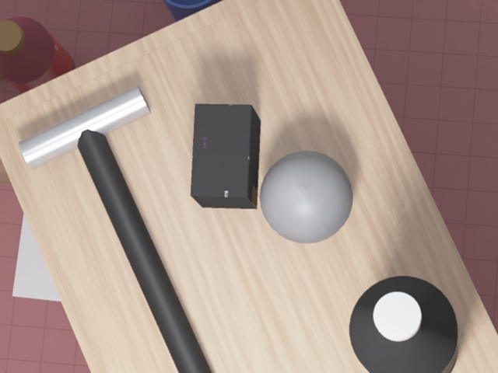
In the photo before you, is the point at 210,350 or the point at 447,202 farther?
the point at 447,202

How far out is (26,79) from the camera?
1702mm

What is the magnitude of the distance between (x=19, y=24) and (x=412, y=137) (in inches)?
16.21

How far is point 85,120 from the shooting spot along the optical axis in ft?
4.698

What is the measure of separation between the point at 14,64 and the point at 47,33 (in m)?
0.050

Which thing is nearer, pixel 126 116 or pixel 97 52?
pixel 126 116

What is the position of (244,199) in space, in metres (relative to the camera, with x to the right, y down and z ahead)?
(-0.003, 0.010, 1.377)

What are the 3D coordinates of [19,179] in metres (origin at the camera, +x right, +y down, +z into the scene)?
(-0.193, -0.006, 1.458)

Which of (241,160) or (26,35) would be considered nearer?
(241,160)

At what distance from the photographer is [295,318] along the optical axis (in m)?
1.411

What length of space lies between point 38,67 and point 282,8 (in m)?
0.336

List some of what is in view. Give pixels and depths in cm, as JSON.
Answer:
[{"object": "hammer", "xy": [122, 211], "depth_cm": 141.7}]

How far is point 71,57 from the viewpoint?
181.0 centimetres

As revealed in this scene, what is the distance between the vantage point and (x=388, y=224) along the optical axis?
1.414 m

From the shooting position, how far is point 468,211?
1.741m

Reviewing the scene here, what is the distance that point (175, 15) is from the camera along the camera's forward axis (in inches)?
69.18

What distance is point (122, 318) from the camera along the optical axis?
1.428 m

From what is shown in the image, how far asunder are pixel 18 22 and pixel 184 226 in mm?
363
